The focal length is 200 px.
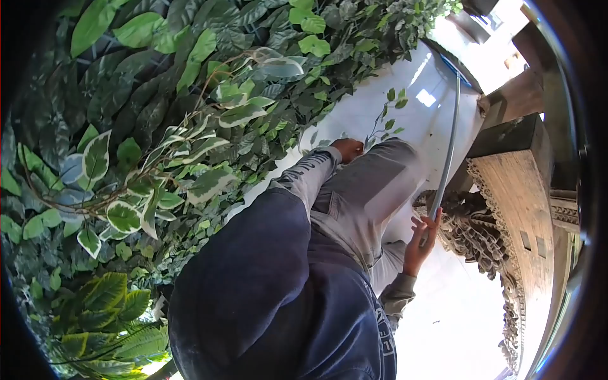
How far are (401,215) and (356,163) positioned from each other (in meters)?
0.41

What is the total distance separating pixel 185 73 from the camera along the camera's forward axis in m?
0.20

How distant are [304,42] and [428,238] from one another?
492mm

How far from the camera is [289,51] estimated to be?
0.29 meters

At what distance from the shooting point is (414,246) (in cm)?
37.2

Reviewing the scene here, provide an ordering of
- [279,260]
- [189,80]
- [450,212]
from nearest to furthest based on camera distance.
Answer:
[279,260], [189,80], [450,212]

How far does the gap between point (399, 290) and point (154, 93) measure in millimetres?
579

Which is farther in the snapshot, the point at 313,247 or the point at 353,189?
the point at 353,189

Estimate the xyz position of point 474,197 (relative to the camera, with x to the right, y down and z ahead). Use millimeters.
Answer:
(447, 7, 331)

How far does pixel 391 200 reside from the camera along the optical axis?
39.5 cm

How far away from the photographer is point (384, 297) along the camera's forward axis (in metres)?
0.37

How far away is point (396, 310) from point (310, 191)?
33.8cm

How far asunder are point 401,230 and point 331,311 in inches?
26.28

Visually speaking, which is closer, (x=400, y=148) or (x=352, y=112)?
(x=400, y=148)

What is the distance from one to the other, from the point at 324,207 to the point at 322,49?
0.36 m

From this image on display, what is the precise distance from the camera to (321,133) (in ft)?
2.48

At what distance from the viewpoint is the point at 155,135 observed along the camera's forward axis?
23.1cm

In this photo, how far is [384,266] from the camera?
49.0 cm

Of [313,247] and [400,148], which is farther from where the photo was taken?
[400,148]

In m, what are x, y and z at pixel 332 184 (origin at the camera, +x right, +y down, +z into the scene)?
(0.084, -0.024, 0.436)

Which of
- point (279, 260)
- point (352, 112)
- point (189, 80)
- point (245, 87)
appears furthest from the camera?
point (352, 112)

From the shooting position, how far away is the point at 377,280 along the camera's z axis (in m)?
0.48

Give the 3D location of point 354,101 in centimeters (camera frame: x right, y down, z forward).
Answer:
(25.1, -39.7, 74.0)
